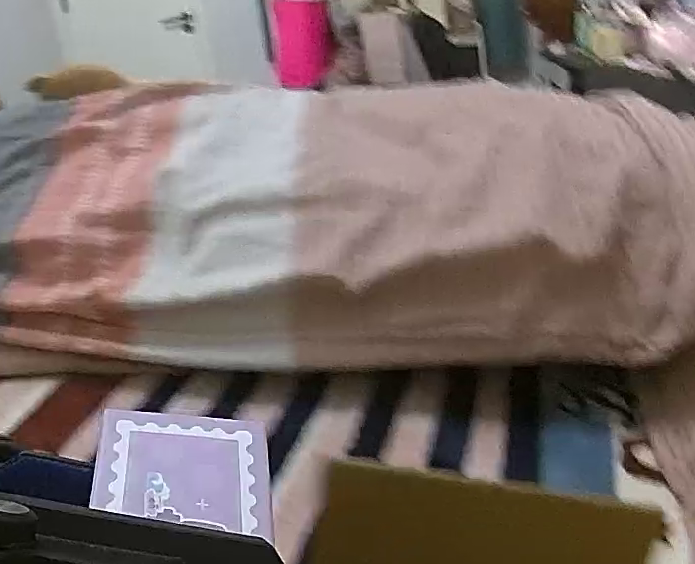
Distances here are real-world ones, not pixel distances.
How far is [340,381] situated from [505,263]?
20.4 centimetres

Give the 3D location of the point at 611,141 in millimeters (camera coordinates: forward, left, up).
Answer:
(506, -240, 136)

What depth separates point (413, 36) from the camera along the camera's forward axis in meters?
1.901

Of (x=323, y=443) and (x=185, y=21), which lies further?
(x=185, y=21)

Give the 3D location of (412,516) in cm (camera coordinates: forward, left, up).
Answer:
(20.6, -2.6, -8.1)

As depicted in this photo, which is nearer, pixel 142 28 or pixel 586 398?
pixel 586 398

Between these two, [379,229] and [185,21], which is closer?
[379,229]

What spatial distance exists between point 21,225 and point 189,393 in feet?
0.902

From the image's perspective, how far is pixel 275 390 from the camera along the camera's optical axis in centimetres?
57.8

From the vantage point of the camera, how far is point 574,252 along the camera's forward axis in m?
0.480

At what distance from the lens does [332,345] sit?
1.780 ft

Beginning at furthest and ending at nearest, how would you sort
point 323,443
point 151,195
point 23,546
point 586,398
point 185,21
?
point 185,21
point 151,195
point 586,398
point 323,443
point 23,546

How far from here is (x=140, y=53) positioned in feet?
10.262

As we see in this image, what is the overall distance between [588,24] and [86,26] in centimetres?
273.1

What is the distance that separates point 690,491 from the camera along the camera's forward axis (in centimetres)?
40.7

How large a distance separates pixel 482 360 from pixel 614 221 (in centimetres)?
16.8

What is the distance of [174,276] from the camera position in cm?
57.1

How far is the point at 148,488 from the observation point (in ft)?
0.368

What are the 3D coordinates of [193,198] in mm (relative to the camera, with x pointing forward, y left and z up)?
(598, 148, 86)

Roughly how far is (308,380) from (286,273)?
0.118m

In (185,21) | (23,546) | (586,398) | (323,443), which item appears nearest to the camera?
(23,546)

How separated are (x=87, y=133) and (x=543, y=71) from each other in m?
2.434

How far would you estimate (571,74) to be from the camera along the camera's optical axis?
1555 millimetres
